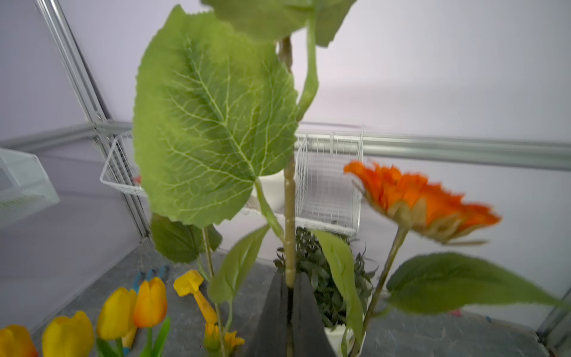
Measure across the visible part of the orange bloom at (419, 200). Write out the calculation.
True size: about 3.2 cm
Opposite edges: (406, 228), (428, 181)
Size in the image = sqrt((428 - 406)^2 + (228 - 181)^2) = 52 px
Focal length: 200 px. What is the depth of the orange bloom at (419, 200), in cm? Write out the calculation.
Distance = focal length * true size / size in the image = 200 * 3.2 / 52 = 12.3 cm
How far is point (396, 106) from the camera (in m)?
0.35
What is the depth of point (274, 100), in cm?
7.0
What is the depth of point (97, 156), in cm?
62.3
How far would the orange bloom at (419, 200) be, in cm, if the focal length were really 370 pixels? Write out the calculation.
Distance = focal length * true size / size in the image = 370 * 3.2 / 52 = 22.8 cm
